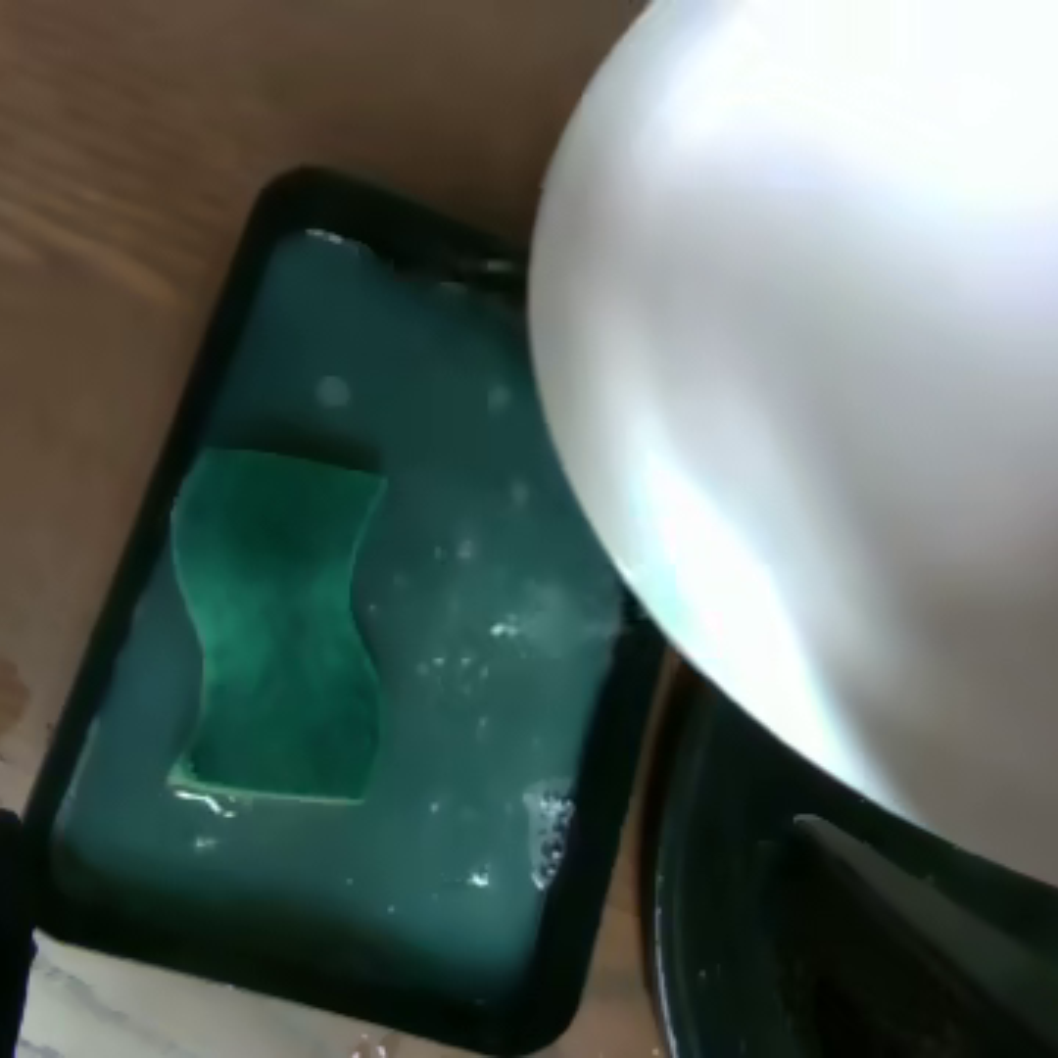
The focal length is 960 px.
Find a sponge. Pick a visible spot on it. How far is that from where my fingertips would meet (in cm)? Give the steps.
Where the fingertips would meet: at (390, 868), depth ≈ 9.5 cm
Sponge: at (277, 624), depth ≈ 32.2 cm
Ahead = object depth − fingertip depth = 32.2 − 9.5 = 22.7 cm
Right of the fingertips ≈ -4.0 cm
Down from the fingertips ≈ -0.2 cm
Straight-line distance = √(ahead² + right² + down²) = √(22.7² + (-4.0)² + (-0.2)²) = 23.1 cm
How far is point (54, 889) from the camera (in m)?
0.314
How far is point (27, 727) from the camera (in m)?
0.325
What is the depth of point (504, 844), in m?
0.347
